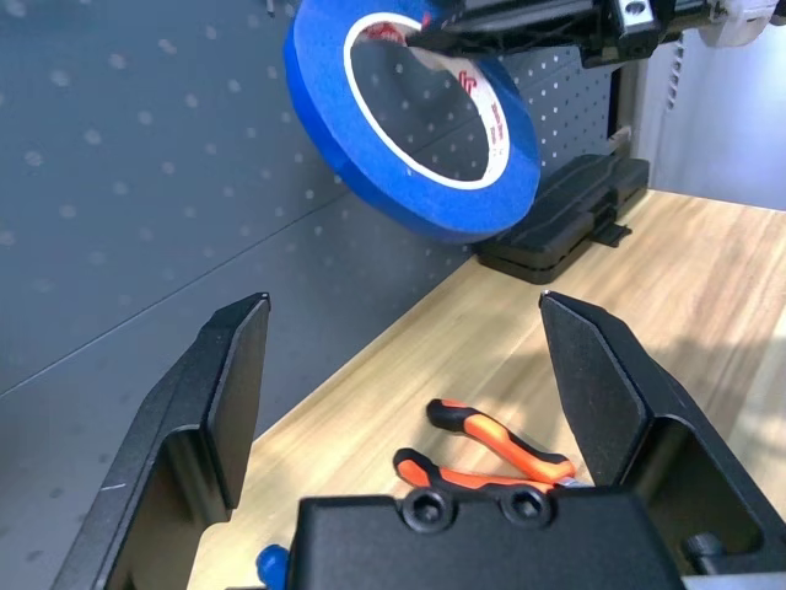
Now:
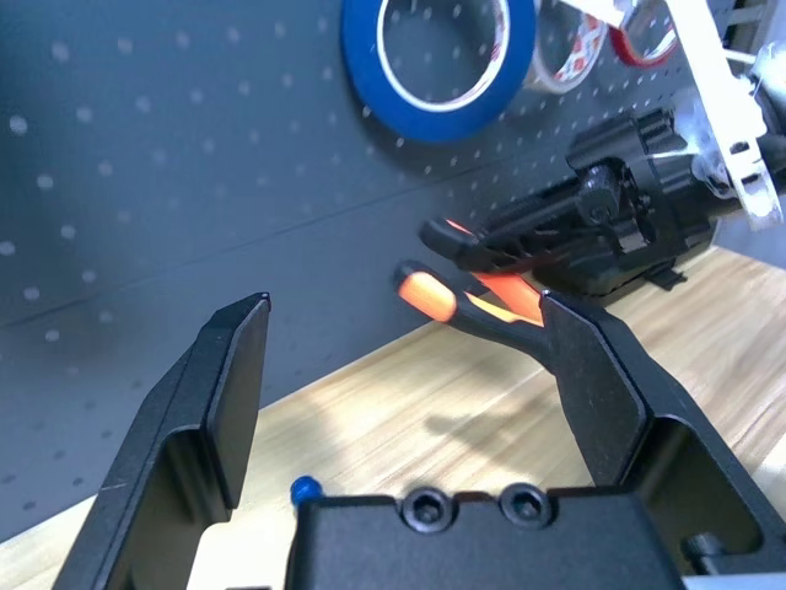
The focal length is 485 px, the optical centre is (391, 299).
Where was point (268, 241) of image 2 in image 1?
[173, 298]
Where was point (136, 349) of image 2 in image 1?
[45, 455]
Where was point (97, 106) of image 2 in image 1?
out of view
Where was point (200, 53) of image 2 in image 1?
[26, 109]
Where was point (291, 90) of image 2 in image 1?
[155, 128]
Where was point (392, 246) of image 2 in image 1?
[319, 268]
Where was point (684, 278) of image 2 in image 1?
[629, 230]
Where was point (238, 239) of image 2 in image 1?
[137, 304]
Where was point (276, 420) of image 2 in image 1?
hidden
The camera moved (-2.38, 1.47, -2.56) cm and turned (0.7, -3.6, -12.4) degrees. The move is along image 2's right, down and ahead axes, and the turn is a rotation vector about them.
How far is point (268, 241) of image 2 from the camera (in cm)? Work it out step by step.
Same point in image 1: (173, 298)
Lens distortion: small
Corrected for the turn = (173, 298) rotated by (-0.7, 3.6, 12.4) degrees = (213, 261)
Disparity in x = 213 - 268 = -55 px
Pixels from centre = 213 - 391 = -178 px
Depth = (focal length * move right - pixels from centre * move ahead) / disparity = (485 * (-2.38) - (-178) * (-2.56)) / (-55) = (-1154.3 - 455.68) / (-55) = -1609.98 / (-55) = 29.3 cm
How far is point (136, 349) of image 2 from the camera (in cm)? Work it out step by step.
Same point in image 1: (45, 455)
Lens distortion: small
Corrected for the turn = (45, 455) rotated by (-0.7, 3.6, 12.4) degrees = (63, 383)
Disparity in x = 63 - 136 = -73 px
Pixels from centre = 63 - 391 = -328 px
Depth = (focal length * move right - pixels from centre * move ahead) / disparity = (485 * (-2.38) - (-328) * (-2.56)) / (-73) = (-1154.3 - 839.68) / (-73) = -1993.98 / (-73) = 27.3 cm
